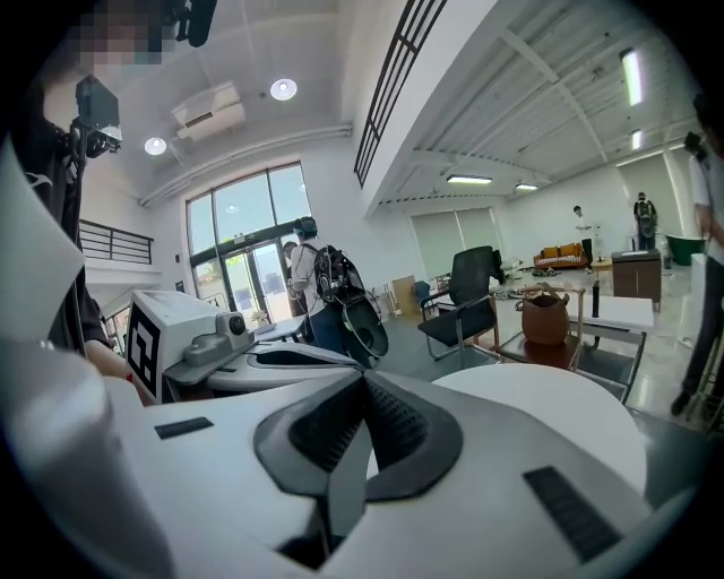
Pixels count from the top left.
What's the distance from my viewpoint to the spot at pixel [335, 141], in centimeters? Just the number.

384.0

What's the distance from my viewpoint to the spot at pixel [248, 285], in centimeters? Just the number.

381.1

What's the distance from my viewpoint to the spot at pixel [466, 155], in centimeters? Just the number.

220.9

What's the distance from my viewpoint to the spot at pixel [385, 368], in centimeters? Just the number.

176.5

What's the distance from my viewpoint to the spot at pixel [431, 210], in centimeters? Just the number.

435.7

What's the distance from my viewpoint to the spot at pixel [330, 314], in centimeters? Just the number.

120.7

